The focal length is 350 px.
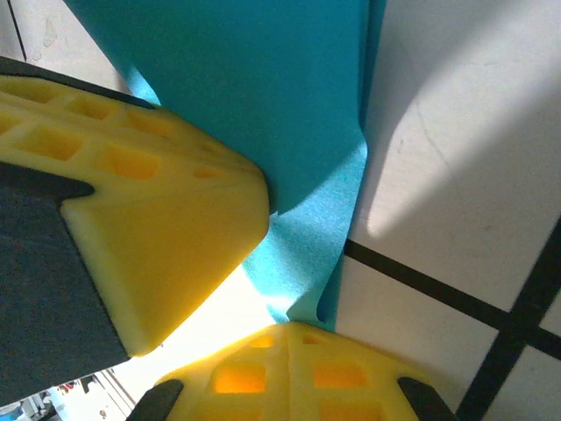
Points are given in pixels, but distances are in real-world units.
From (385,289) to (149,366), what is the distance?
17.2 cm

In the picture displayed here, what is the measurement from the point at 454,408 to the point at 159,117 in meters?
0.089

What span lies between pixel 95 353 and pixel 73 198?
1.23 inches

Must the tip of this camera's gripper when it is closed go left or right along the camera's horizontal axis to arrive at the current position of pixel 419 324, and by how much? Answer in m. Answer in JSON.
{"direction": "right", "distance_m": 0.025}

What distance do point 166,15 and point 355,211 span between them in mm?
59

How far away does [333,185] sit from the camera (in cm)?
6.6

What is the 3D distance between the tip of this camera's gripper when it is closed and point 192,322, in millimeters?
57

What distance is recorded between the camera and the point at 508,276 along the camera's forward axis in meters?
0.052

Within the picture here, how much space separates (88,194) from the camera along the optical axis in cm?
5.0

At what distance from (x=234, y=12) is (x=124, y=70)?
0.144 ft

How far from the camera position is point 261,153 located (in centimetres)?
7.5

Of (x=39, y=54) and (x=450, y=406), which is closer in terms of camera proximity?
(x=450, y=406)

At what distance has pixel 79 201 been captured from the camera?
4.8 cm

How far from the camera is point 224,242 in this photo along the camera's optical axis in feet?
0.230

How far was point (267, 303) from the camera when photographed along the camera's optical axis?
0.308 feet

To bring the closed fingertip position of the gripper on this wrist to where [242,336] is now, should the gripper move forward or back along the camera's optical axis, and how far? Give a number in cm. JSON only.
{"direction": "forward", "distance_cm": 2.0}

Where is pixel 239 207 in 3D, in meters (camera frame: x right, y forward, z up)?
(-0.008, 0.071, 0.001)

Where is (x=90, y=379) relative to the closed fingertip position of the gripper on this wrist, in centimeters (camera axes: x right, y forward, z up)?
(-17.9, 22.8, -12.0)

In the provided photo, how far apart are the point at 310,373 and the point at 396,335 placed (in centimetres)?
1.9

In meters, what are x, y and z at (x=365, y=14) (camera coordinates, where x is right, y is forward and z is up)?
(0.013, 0.052, 0.030)

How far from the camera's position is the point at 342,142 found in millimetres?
62

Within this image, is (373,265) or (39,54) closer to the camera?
(373,265)

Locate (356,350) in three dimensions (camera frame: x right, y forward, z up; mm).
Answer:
(16, 73, -29)

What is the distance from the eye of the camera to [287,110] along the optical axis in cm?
6.7
